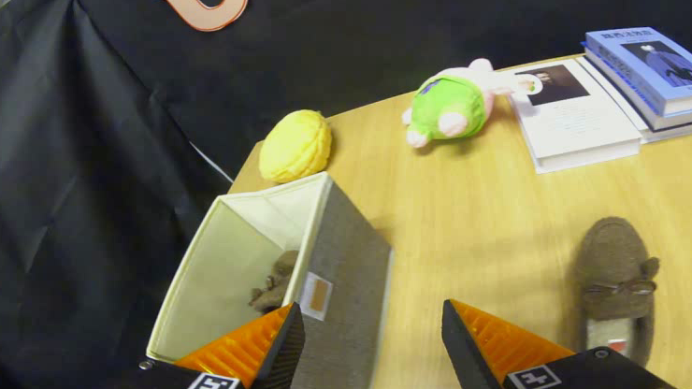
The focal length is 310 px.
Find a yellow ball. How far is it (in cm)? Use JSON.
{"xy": [296, 146], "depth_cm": 54.2}
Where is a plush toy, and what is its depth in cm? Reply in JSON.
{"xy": [450, 108], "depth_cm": 39.8}
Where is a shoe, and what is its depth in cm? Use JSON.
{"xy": [616, 269], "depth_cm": 18.5}
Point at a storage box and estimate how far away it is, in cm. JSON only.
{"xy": [288, 216], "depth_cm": 35.2}
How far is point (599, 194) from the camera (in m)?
0.305
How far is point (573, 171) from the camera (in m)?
0.345
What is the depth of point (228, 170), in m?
1.011
